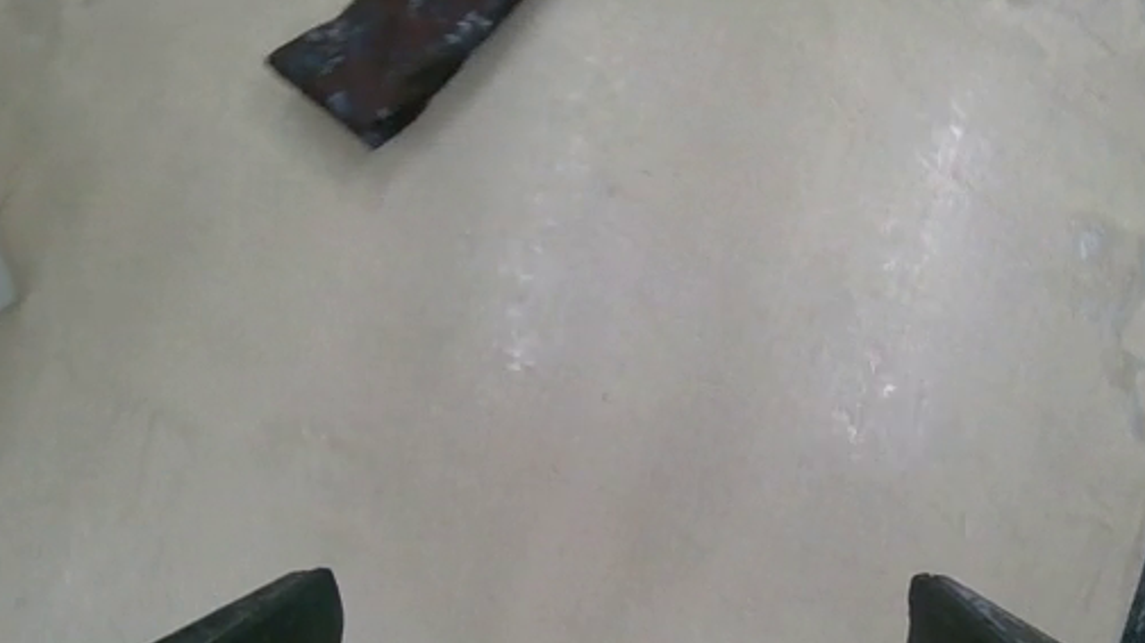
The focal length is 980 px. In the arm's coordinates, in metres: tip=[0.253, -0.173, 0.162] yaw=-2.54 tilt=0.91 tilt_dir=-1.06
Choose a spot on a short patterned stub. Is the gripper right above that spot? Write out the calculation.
Short patterned stub: at (371, 60)
Going straight down, the gripper lands at: (580, 552)
Offset right in the picture ≈ -0.060 m
Offset up in the picture ≈ 0.132 m
Picture right, in the arm's axes = (cos(yaw), sin(yaw)) = (cos(-2.54), sin(-2.54)) = (-0.824, -0.566)
Picture up, in the arm's axes = (-sin(yaw), cos(yaw)) = (0.566, -0.824)
Move = offset right × picture right + offset up × picture up = -0.060 × (-0.824, -0.566) + 0.132 × (0.566, -0.824) = (0.124, -0.075) m
New position = tip + move = (0.253, -0.173) + (0.124, -0.075) = (0.377, -0.248) m
Length of the move = √(0.124² + (-0.075)²) = 0.145 m
Lined up (within 0.02 m)? 0.145 ≥ 0.02, so no
